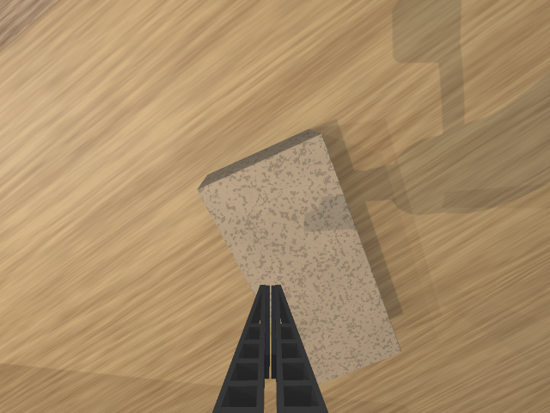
Query: Let me know the depth of the box @ x=303, y=250.
A: 9.5 in B: 21.9 in C: 14.4 in
Result: A: 9.5 in
Query: How much distance separates the camera from the surface at x=536, y=202?
A: 12.1 in B: 22.9 in
Result: A: 12.1 in
Query: Compare the surface at x=437, y=88 with the surface at x=174, y=274: which one is closer to the camera?
A: the surface at x=174, y=274 B: the surface at x=437, y=88
Result: B: the surface at x=437, y=88
